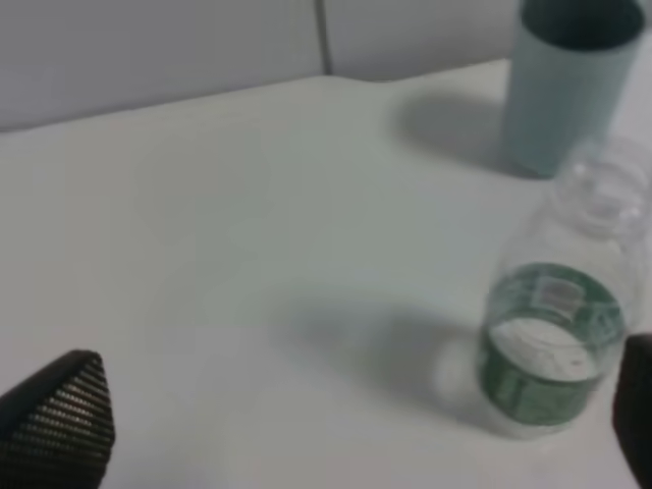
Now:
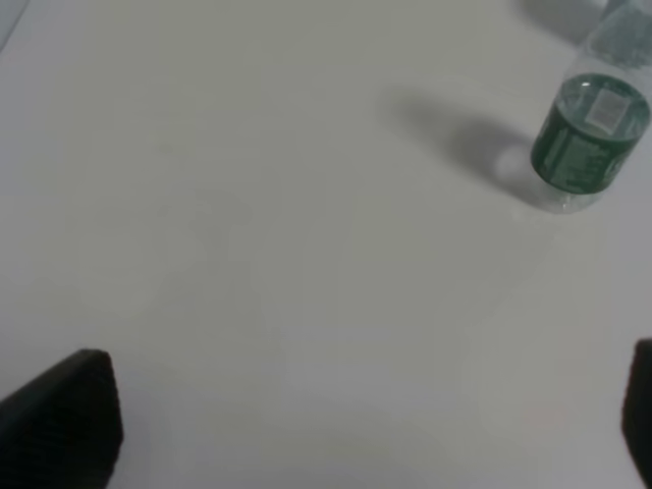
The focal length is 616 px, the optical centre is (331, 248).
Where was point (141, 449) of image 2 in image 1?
out of view
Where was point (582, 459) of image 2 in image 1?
out of view
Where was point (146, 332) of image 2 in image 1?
out of view
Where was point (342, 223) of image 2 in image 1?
out of view
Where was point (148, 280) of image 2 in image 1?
out of view
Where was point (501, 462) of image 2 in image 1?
out of view
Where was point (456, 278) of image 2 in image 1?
out of view
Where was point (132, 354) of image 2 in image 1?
out of view
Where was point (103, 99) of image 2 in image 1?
out of view
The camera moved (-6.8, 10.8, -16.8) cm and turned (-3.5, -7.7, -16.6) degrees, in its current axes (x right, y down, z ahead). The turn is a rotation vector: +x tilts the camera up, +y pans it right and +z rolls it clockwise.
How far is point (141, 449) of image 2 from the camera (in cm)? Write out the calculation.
Same point in image 1: out of view, so can't triangulate
Depth ≈ 28.6 cm
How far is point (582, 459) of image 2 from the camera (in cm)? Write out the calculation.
Same point in image 1: out of view, so can't triangulate
Depth ≈ 30.1 cm
